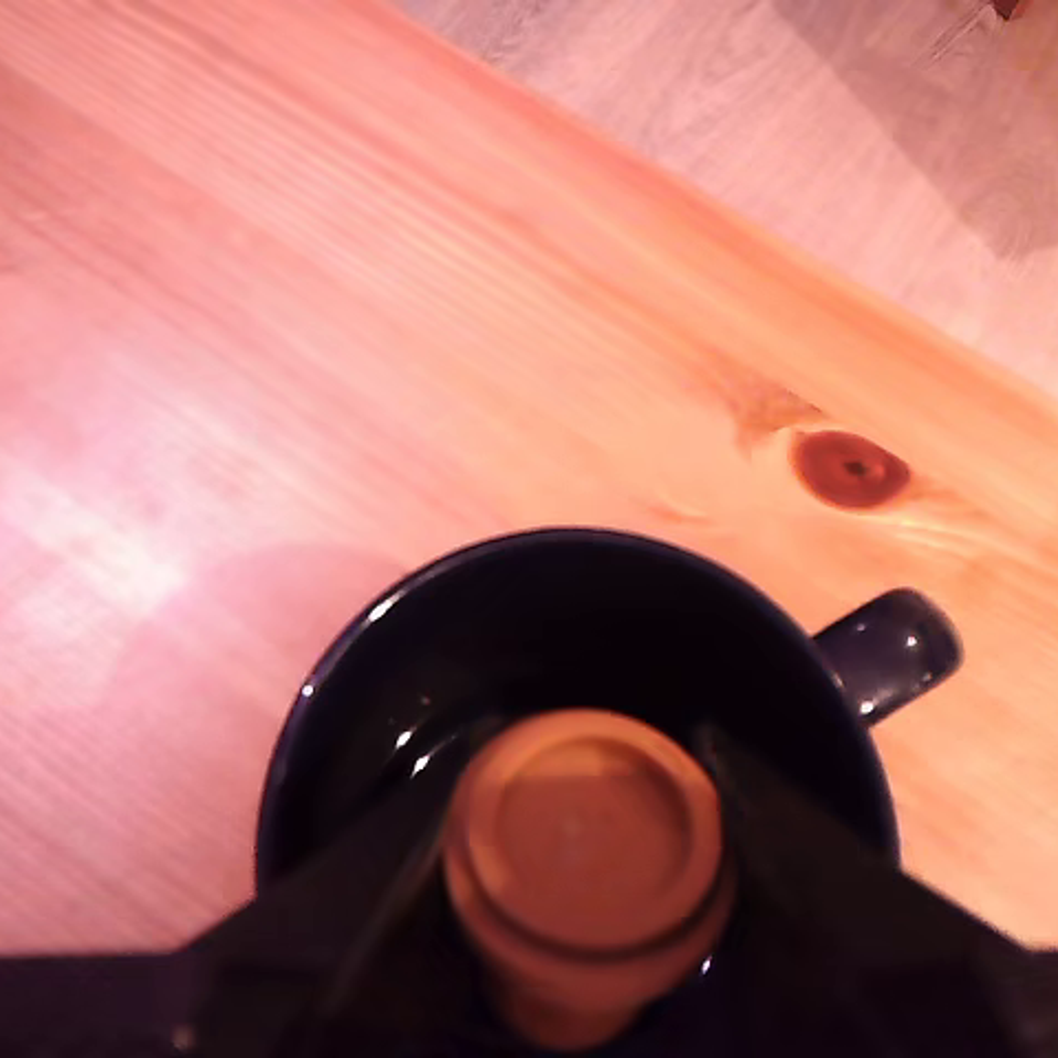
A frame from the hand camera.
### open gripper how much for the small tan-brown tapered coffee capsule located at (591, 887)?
About 27 millimetres.

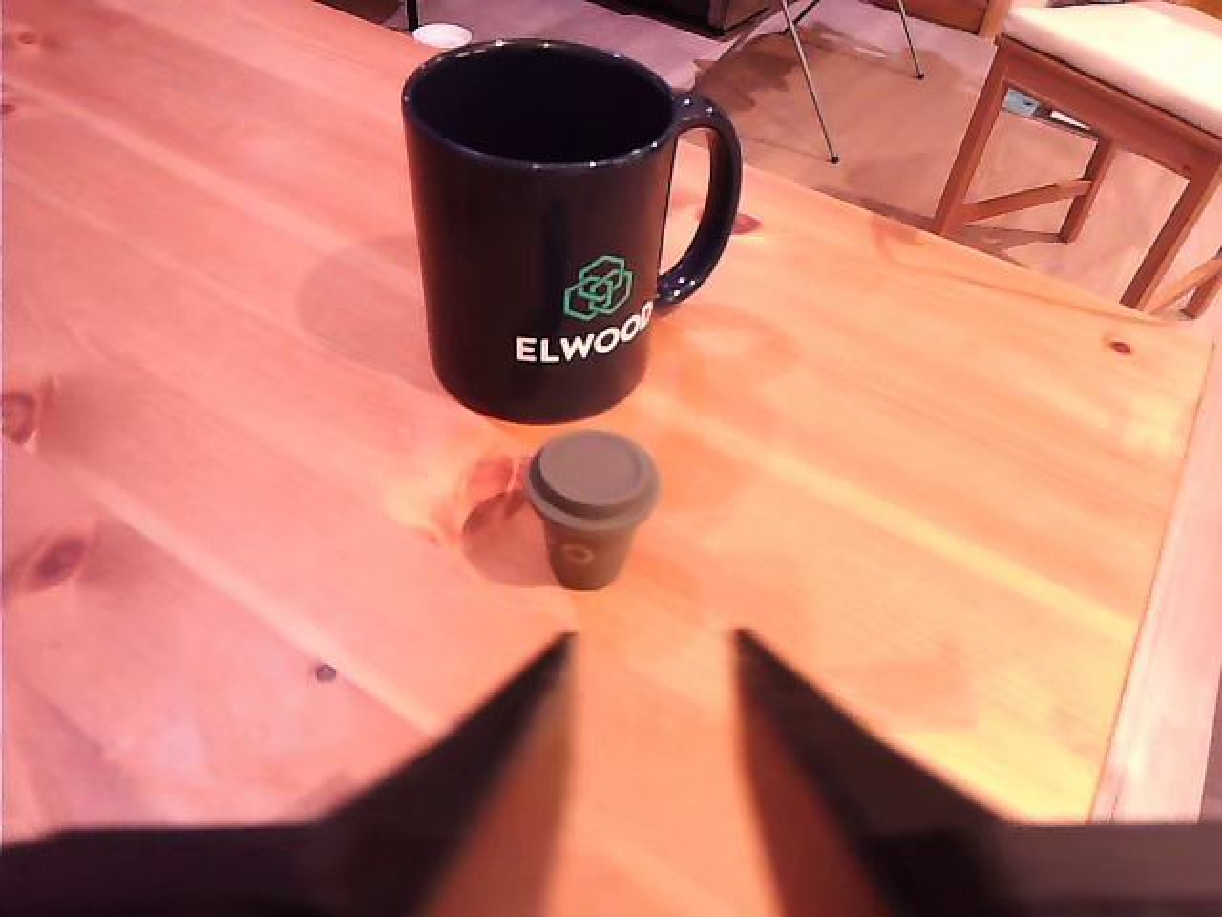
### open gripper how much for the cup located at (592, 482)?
About 32 millimetres.

